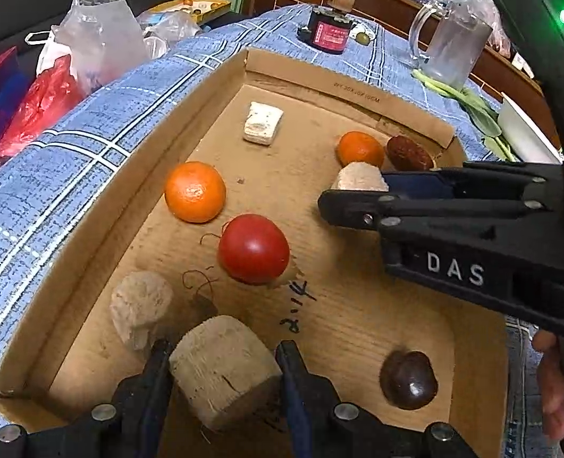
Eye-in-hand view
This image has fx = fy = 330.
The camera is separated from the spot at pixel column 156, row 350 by 10 centimetres.
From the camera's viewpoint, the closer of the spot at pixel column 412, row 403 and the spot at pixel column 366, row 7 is the spot at pixel column 412, row 403.
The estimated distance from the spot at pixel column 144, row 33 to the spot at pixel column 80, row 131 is 79 centimetres.
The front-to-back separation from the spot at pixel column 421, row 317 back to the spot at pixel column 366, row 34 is 30 centimetres.
